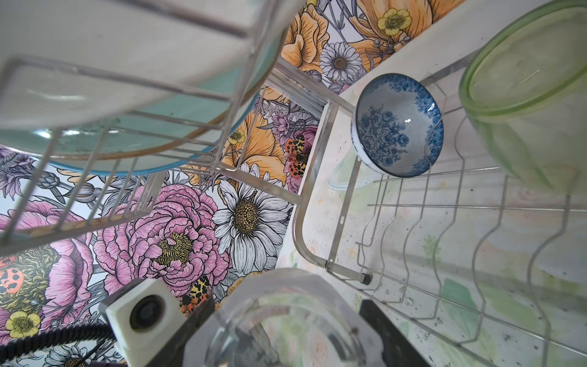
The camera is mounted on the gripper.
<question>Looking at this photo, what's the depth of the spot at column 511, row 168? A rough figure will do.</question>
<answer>0.15 m.</answer>
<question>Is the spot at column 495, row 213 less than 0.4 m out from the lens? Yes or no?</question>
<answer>Yes.</answer>
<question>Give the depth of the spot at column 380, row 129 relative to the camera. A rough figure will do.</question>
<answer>0.29 m.</answer>
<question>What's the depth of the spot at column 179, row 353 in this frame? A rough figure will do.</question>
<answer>0.06 m.</answer>
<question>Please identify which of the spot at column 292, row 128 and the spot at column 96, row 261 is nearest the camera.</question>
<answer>The spot at column 96, row 261.</answer>
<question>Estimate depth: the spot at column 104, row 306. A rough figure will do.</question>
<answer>0.14 m.</answer>
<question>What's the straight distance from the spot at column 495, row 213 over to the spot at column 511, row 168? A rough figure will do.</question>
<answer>0.10 m.</answer>
